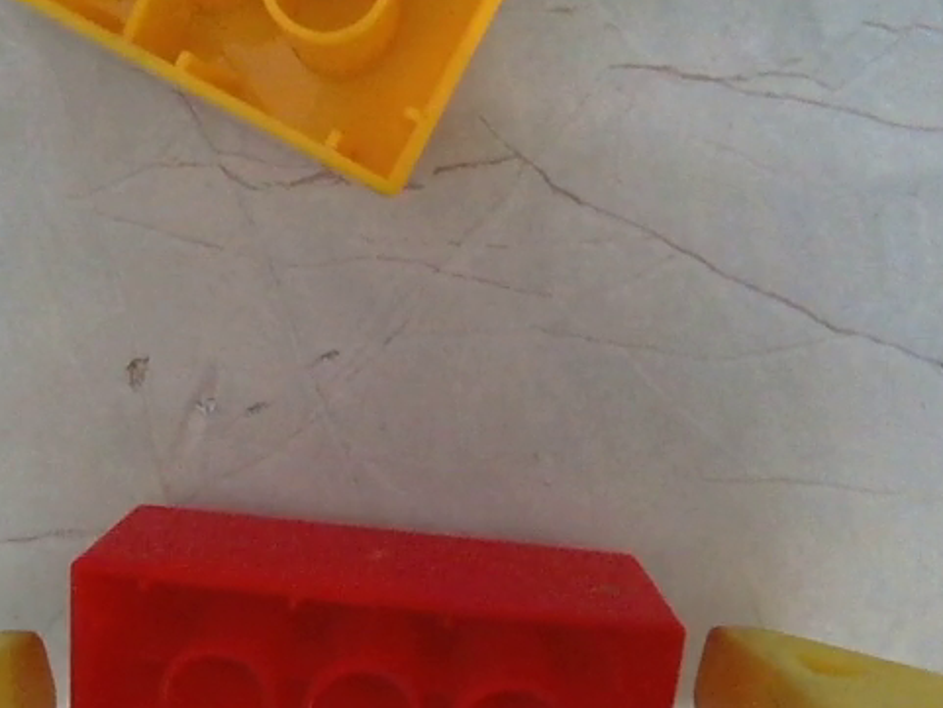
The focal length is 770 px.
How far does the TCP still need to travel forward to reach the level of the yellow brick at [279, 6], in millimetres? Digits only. 15
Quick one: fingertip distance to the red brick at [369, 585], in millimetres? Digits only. 17
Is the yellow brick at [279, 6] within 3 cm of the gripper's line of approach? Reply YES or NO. NO
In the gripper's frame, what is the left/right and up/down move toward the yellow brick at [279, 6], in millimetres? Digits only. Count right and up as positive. [-9, 72]
